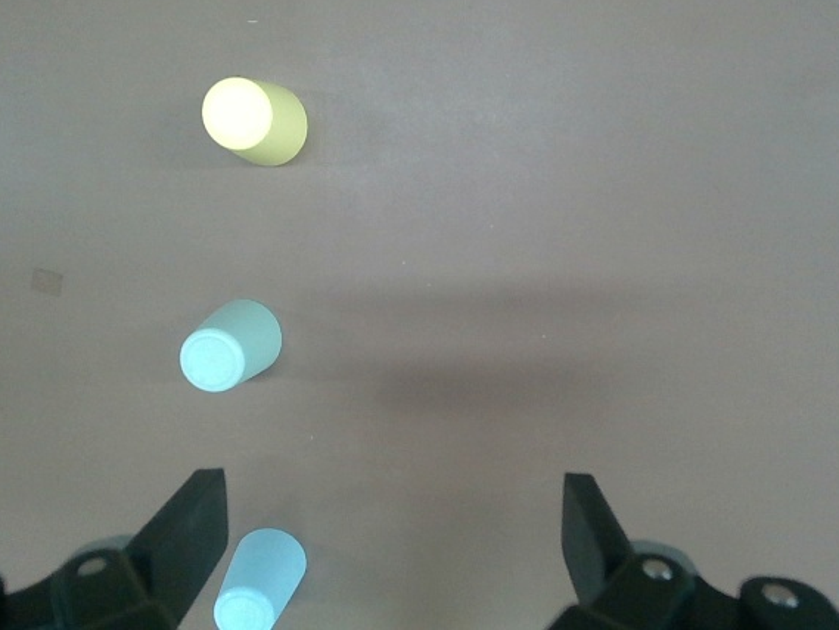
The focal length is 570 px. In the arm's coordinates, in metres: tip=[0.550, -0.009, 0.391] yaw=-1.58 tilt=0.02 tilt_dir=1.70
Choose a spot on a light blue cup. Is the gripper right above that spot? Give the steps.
Light blue cup: pixel (236, 343)
Spot straight below the gripper: (432, 291)
Offset right in the picture ≈ -0.165 m
Offset up in the picture ≈ -0.031 m
Picture right, in the arm's axes = (cos(yaw), sin(yaw)) = (cos(-1.58), sin(-1.58)) = (-0.009, -1.000)
Picture up, in the arm's axes = (-sin(yaw), cos(yaw)) = (1.000, -0.009)
Move = offset right · picture right + offset up · picture up = -0.165 · (-0.009, -1.000) + (-0.031) · (1.000, -0.009) = (-0.030, 0.165) m
Target = tip + move = (0.550, -0.009) + (-0.030, 0.165) = (0.520, 0.156) m
Length of the move = √((-0.030)² + 0.165²) = 0.168 m
Lined up (within 0.02 m)? 0.168 ≥ 0.02, so no
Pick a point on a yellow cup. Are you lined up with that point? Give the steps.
Yellow cup: pixel (252, 117)
Spot straight below the gripper: (432, 291)
Offset right in the picture ≈ -0.138 m
Offset up in the picture ≈ 0.154 m
Picture right, in the arm's axes = (cos(yaw), sin(yaw)) = (cos(-1.58), sin(-1.58)) = (-0.009, -1.000)
Picture up, in the arm's axes = (-sin(yaw), cos(yaw)) = (1.000, -0.009)
Move = offset right · picture right + offset up · picture up = -0.138 · (-0.009, -1.000) + 0.154 · (1.000, -0.009) = (0.155, 0.137) m
Target = tip + move = (0.550, -0.009) + (0.155, 0.137) = (0.705, 0.128) m
Length of the move = √(0.155² + 0.137²) = 0.207 m
Lined up (within 0.02 m)? 0.207 ≥ 0.02, so no
